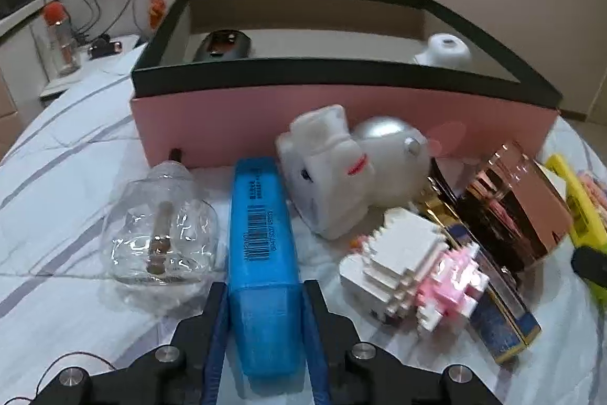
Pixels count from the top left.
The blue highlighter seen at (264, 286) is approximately 2.5cm in width.
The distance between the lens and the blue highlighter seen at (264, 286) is 10.8cm.
